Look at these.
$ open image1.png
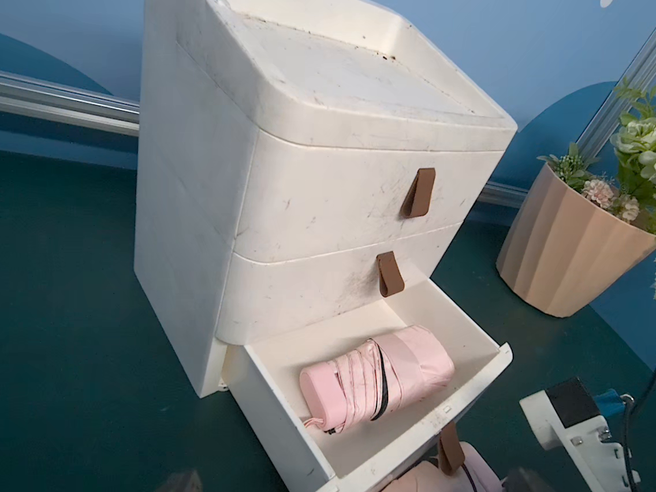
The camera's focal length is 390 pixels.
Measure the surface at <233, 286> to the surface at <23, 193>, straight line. About 12.5 inches.
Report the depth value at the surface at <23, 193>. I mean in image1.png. About 16.7 inches.
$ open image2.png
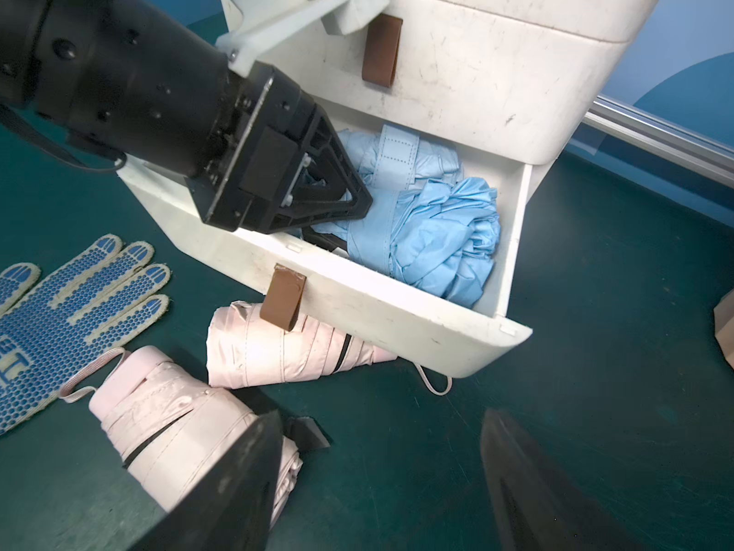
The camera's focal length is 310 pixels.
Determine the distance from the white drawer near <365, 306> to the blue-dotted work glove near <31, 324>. About 12.7 inches.
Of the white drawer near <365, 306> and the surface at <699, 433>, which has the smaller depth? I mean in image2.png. The white drawer near <365, 306>.
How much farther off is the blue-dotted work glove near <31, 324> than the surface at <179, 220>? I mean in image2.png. About 3.3 inches.
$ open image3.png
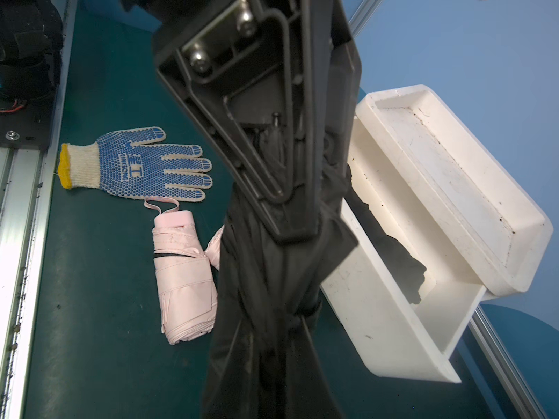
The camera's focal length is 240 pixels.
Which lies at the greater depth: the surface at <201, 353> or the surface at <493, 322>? The surface at <493, 322>.
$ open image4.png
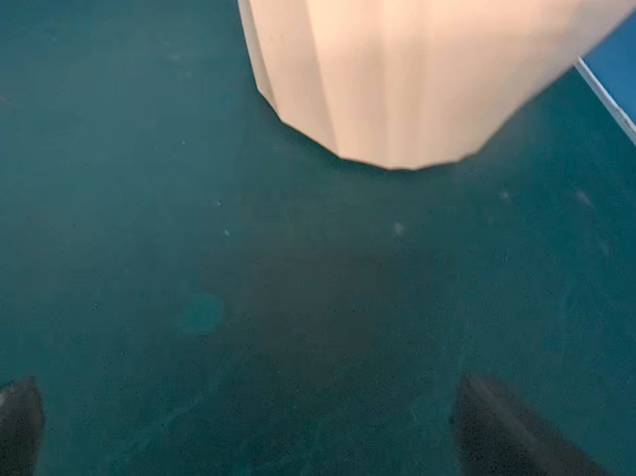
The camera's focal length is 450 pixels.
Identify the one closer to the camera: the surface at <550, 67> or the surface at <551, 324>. The surface at <550, 67>.
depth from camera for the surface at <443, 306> About 8.3 inches.
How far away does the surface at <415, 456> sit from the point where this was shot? About 7.1 inches.
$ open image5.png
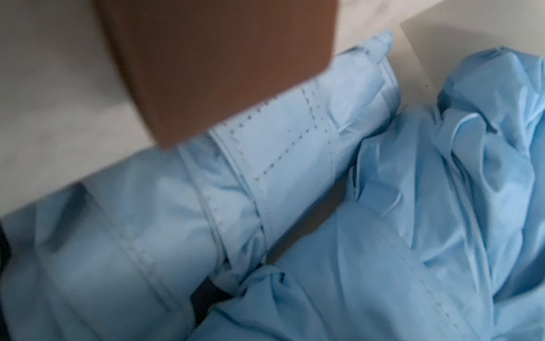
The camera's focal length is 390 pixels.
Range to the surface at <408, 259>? About 3.8 inches.
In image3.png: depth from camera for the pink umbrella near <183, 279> About 11.8 inches.
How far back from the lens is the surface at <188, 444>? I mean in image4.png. About 6.5 inches.
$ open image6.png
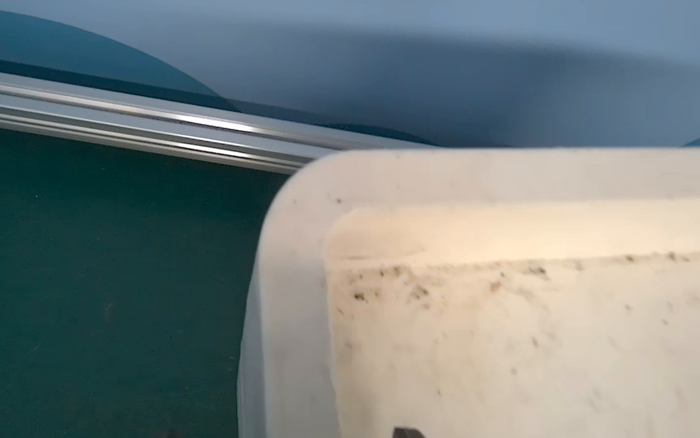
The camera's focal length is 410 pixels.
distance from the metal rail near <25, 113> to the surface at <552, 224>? About 13.8 inches.
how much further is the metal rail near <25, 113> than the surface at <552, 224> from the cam About 5.8 inches.
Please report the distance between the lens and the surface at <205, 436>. About 11.9 inches.
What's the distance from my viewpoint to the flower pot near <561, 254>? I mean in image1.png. About 21.0 inches.
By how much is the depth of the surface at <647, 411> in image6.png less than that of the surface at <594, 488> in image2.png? 4.5 inches.
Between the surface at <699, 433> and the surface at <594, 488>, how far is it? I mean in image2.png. About 4.9 inches.
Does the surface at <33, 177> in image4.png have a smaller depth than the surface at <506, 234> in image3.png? Yes.
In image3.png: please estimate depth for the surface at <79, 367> About 9.4 inches.
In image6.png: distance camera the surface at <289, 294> About 3.7 inches.
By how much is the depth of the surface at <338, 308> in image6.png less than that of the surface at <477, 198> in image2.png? 3.9 inches.
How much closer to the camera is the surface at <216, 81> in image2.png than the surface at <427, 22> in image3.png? 19.6 inches.
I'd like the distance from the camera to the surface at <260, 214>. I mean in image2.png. About 6.0 inches.
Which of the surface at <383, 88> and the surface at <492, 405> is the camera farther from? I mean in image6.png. The surface at <383, 88>.
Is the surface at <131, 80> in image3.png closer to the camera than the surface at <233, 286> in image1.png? No.
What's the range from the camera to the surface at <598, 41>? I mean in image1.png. About 24.6 inches.
